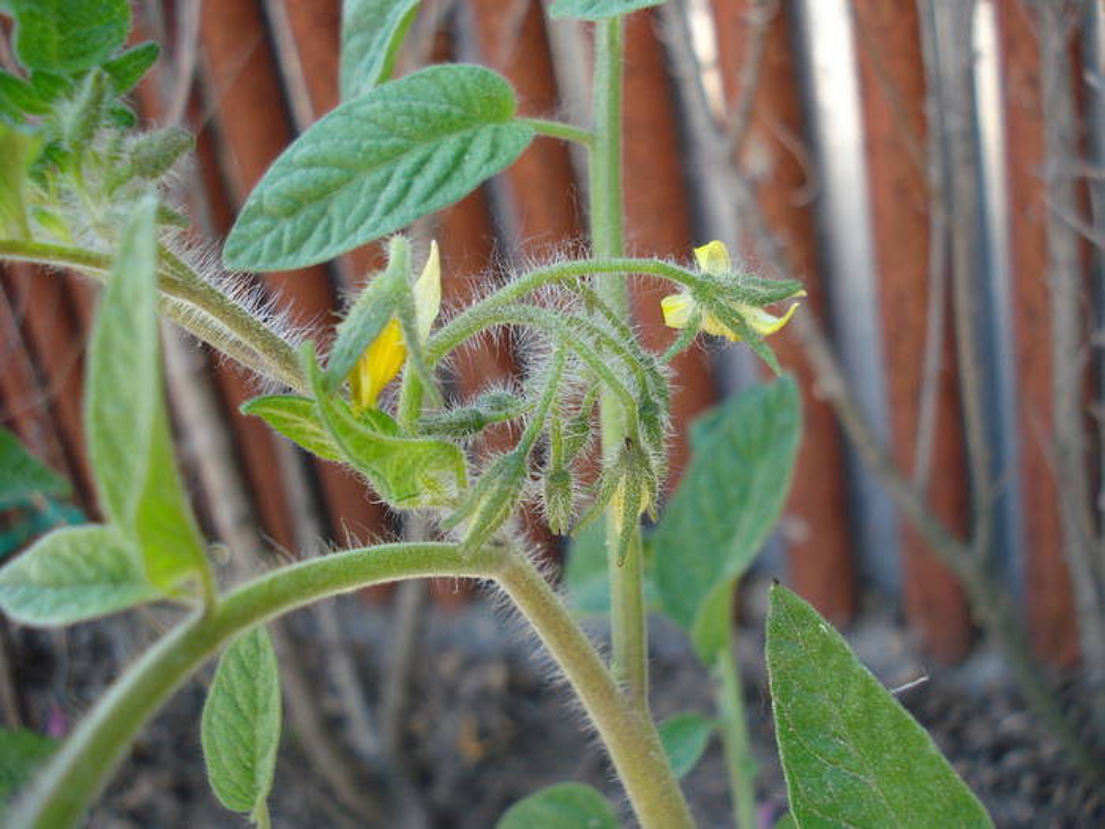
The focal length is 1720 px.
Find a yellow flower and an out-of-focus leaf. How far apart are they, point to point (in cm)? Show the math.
Yellow flower: pixel (392, 338), depth: about 27.7 cm
Out-of-focus leaf: pixel (853, 735), depth: about 27.6 cm
Gap in the image plane: about 9.8 cm
Depth gap = 27.7 - 27.6 = 0.1 cm
Straight-line distance = sqrt(gap in the image plane^2 + depth gap^2) = sqrt(9.8^2 + 0.1^2) = 9.8 cm
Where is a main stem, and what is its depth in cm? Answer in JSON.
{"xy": [613, 406], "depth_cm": 30.6}
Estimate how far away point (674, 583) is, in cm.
42.4
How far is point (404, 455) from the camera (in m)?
0.254
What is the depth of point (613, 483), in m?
0.276
